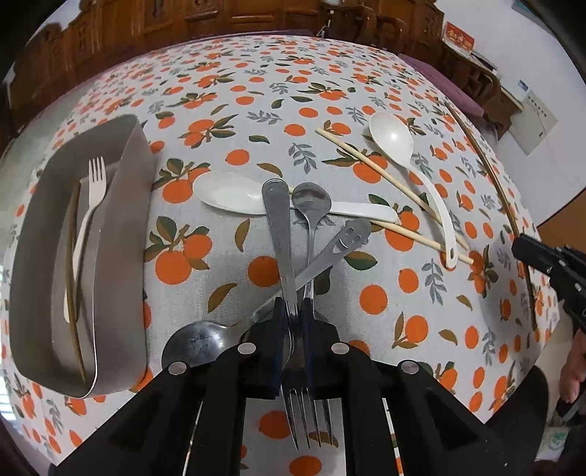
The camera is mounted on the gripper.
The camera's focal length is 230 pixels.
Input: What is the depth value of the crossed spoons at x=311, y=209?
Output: 16.3 centimetres
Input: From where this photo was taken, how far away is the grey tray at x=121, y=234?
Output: 11.0 centimetres
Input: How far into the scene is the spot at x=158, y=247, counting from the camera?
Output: 14.4 centimetres
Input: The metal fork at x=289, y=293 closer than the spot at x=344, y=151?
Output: yep
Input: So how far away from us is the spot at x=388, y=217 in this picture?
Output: 16.6 centimetres
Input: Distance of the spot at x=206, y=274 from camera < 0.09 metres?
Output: nope
